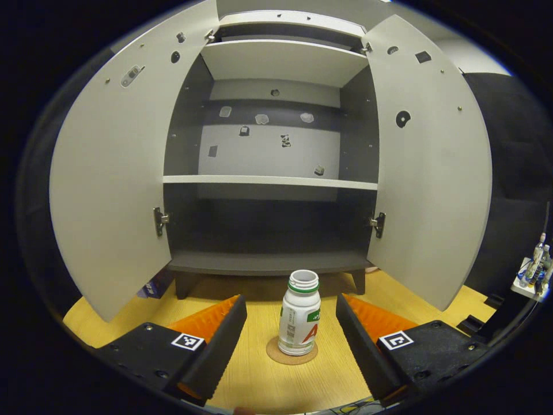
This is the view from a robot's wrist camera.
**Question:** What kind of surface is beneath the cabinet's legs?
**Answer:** A light, yellowish wood-look surface

**Question:** Tell me the distance from the camera to the point at 299,314.
**Answer:** The camera is 7.4 inches from the point at 299,314.

**Question:** How far back from the lens is pixel 360,304?
**Answer:** About 4.4 inches.

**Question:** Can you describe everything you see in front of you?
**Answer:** A white, open bottle with green and red markings stands on a round brown coaster between my two black and orange gripper fingers. Behind it is a cabinet with both white doors swung open, showing a grey interior with shelves and several small stickers or patches on the back panel and doors. Dark material hangs at the sides, and a small pale object sits at the far right edge.

